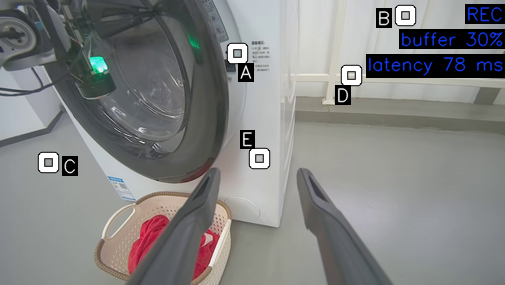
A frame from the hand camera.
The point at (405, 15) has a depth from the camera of 95.5 cm.
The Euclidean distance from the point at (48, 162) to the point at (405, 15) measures 212.9 cm.
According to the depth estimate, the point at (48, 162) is 107.6 cm from the camera.
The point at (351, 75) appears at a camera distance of 112.4 cm.
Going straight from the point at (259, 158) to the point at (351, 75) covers 101.1 cm.
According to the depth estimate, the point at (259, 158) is 44.3 cm from the camera.
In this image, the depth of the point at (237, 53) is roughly 33.8 cm.
